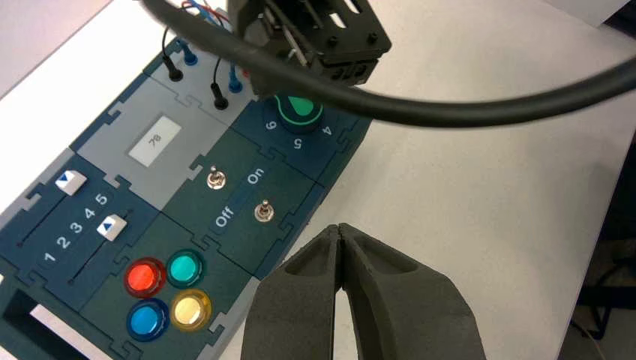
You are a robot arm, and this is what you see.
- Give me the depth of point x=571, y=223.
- 39.9 cm
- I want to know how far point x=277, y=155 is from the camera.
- 30.4 cm
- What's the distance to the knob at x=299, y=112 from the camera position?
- 29.6 cm
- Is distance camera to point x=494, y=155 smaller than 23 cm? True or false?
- False
